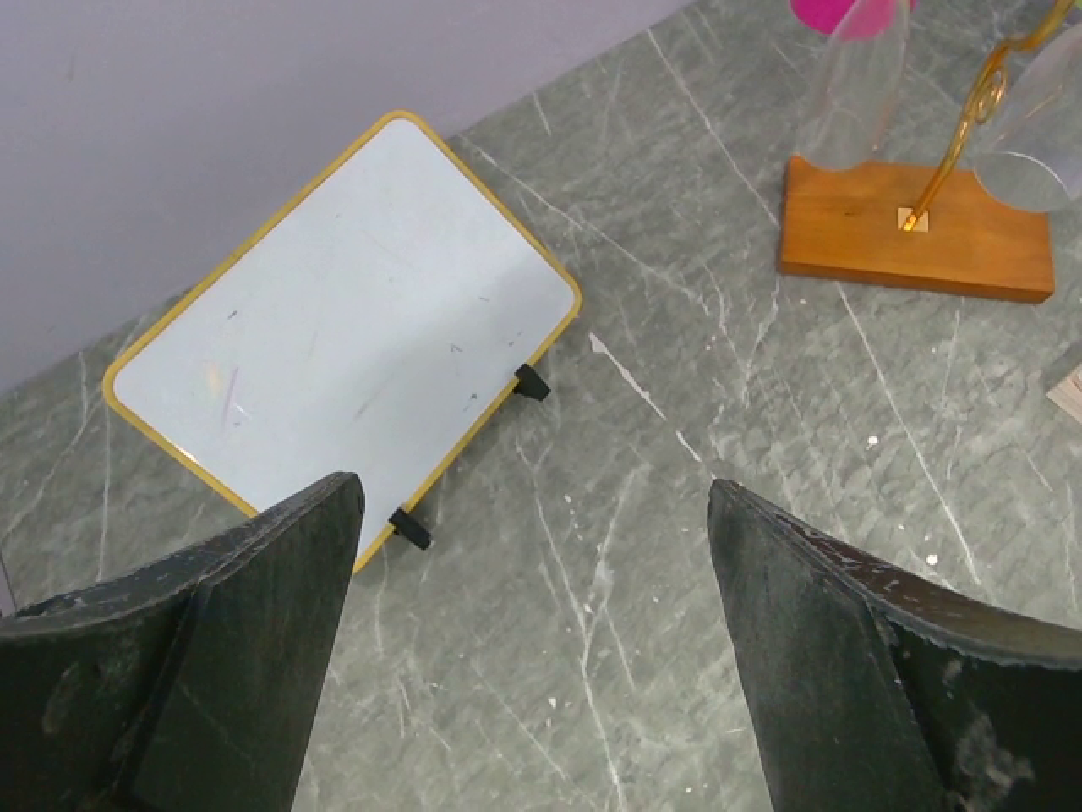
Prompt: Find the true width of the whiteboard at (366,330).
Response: 21 centimetres

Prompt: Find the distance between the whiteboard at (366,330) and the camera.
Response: 48 centimetres

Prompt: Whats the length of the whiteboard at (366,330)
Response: 30 centimetres

